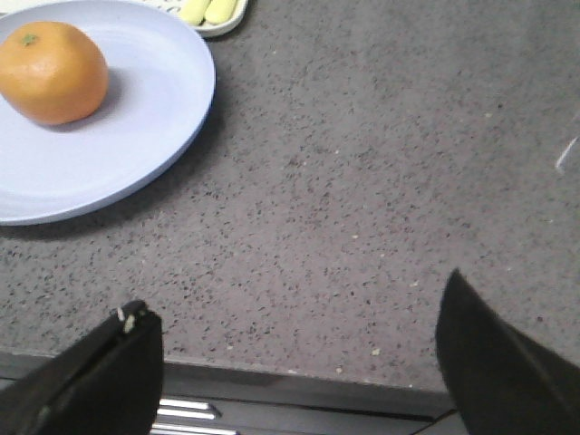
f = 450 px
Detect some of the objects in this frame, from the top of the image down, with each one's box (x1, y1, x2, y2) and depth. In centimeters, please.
- light blue plate: [0, 0, 215, 225]; 35.0 cm
- orange fruit: [0, 22, 109, 125]; 29.1 cm

